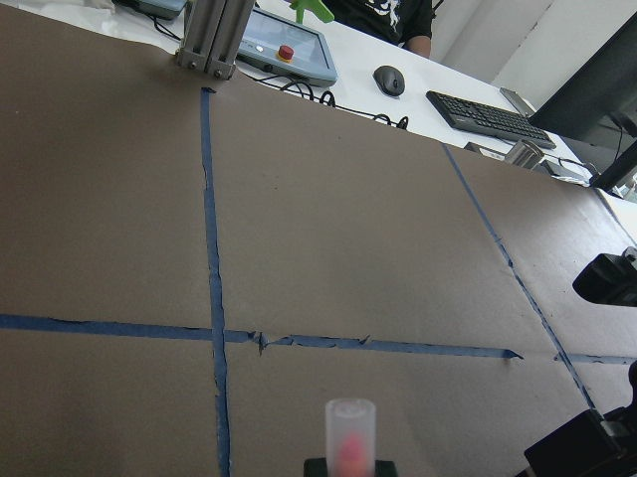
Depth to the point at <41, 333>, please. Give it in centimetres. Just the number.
29.2

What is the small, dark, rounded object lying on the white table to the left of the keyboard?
It is a computer mouse.

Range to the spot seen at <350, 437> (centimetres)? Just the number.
14.1

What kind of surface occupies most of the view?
A brown, paper-like covered work surface

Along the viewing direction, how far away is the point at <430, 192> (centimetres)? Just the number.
63.9

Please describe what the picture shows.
The picture shows a brown work surface marked with blue tape, with a translucent and reddish object near the bottom edge, and a white table behind it holding a keyboard, a mouse and a grey device with a red button, near a partly visible person.

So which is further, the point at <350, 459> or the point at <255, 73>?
point at <255, 73>

